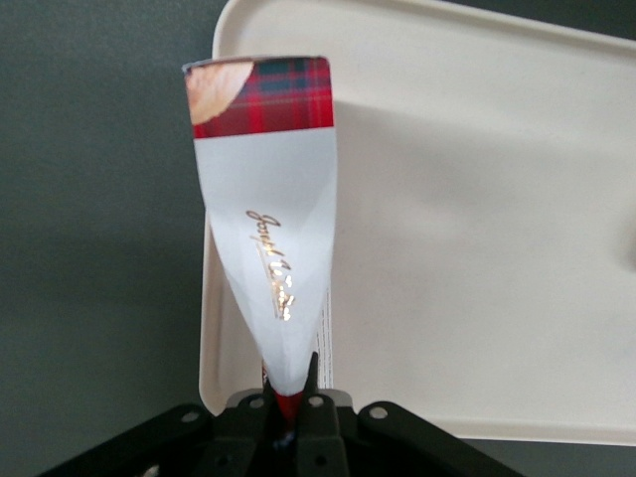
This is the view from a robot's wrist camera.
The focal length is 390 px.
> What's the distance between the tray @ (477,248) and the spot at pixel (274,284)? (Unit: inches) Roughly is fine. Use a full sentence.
A string stretched from the tray @ (477,248) to the spot at pixel (274,284) would measure 6 inches.
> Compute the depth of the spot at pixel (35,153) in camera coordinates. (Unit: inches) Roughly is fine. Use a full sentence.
The spot at pixel (35,153) appears at a camera distance of 8 inches.
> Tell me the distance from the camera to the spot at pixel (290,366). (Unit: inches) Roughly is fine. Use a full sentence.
The camera sees the spot at pixel (290,366) at a depth of 5 inches.
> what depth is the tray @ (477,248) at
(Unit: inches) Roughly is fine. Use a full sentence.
The range from the camera to the tray @ (477,248) is 9 inches.
